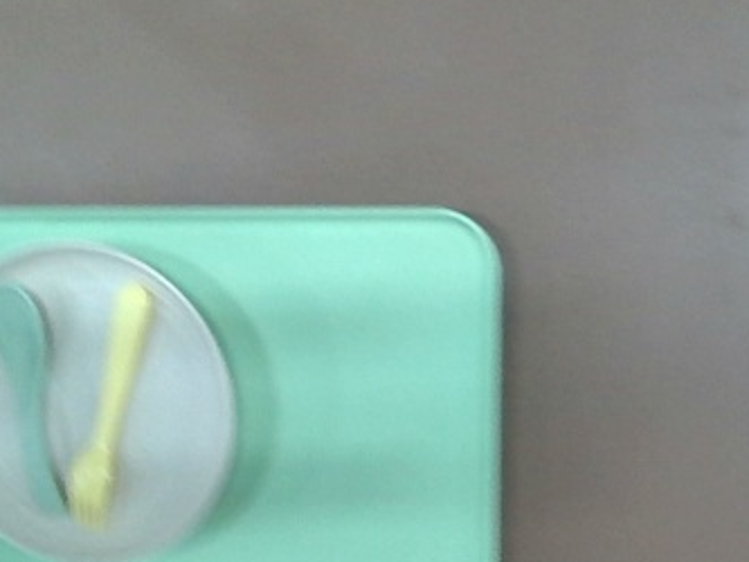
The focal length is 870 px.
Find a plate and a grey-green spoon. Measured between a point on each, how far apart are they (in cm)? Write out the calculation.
Plate: pixel (181, 434), depth ≈ 53.4 cm
Grey-green spoon: pixel (16, 322), depth ≈ 51.8 cm
Offset in the image plane ≈ 11.6 cm
Depth offset = 53.4 − 51.8 = 1.6 cm
Distance = √(offset in the image plane² + depth offset²) = √(11.6² + 1.6²) = 11.7 cm
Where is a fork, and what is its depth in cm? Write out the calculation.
Location: (95, 468)
Edges: (83, 522), (134, 284)
Span in pixels = √((134 − 83)² + (522 − 284)²) = 243 px
Physical span ≈ 15.4 cm
Distance = focal length × physical span ÷ span in pixels = 870 × 15.4 ÷ 243 = 55.1 cm
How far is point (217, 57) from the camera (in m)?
0.50
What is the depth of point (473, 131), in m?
0.49
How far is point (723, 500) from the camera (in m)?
0.50
